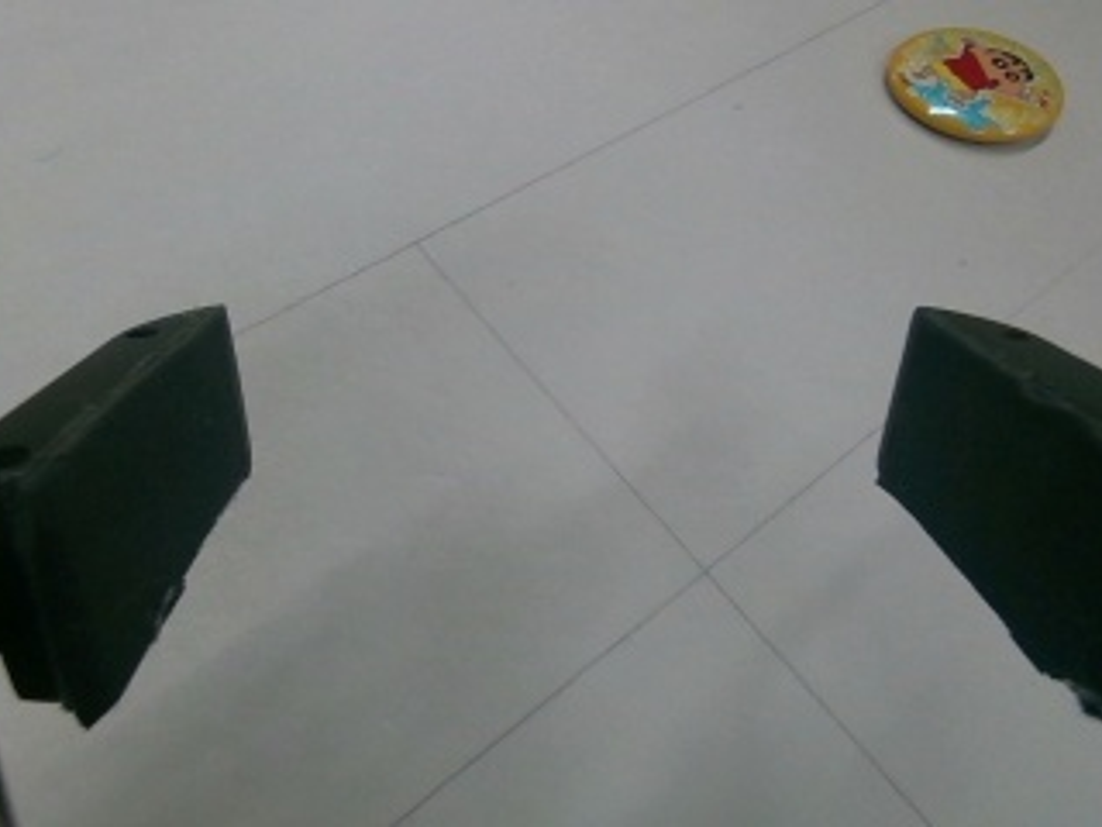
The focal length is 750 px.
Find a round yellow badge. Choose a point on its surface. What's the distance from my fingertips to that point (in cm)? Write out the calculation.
Where the fingertips would meet: at (546, 381), depth ~ 10.8 cm
Round yellow badge: at (976, 87), depth ~ 19.2 cm
Ahead = object depth - fingertip depth = 19.2 - 10.8 = 8.4 cm
Right of the fingertips ~ 11.5 cm
Down from the fingertips ~ -8.0 cm
Total distance = sqrt(ahead**2 + right**2 + down**2) = sqrt(8.4**2 + 11.5**2 + (-8.0)**2) = 16.3 cm
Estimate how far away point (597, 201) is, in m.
0.176
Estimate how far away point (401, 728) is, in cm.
11.7
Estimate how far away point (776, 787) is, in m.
0.116
